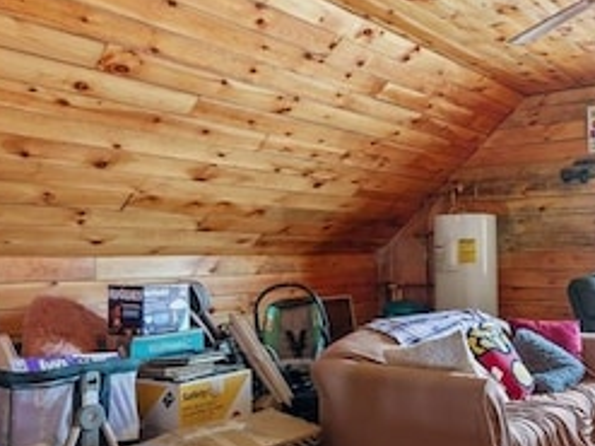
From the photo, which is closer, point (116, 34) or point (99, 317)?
point (116, 34)

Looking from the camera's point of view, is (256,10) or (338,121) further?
(338,121)

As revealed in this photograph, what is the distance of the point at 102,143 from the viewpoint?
136 inches

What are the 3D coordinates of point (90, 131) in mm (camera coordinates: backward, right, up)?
(-3374, -917, 407)

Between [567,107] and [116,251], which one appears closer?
[116,251]

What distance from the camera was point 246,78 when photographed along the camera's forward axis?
353cm

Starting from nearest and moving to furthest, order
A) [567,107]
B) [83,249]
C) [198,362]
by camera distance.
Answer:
[198,362]
[83,249]
[567,107]

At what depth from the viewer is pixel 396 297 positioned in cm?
588

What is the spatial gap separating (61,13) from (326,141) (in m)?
1.88

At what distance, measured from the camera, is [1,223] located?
3609mm

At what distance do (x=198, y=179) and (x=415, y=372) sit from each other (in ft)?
5.91

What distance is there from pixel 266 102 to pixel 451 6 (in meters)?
1.06

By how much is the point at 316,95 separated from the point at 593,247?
7.92ft

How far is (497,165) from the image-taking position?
17.5 ft

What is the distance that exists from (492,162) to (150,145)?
2836 mm

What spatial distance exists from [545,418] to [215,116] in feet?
7.10

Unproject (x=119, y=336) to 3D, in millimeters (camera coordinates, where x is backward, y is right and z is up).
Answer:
(-3567, -852, -562)

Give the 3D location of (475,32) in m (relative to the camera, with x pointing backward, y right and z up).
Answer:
(-3.68, 0.96, 1.00)

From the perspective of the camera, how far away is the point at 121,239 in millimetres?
4144

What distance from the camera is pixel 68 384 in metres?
2.72

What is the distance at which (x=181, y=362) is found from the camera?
3.38 m

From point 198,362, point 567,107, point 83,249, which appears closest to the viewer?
point 198,362

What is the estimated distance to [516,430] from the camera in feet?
8.96
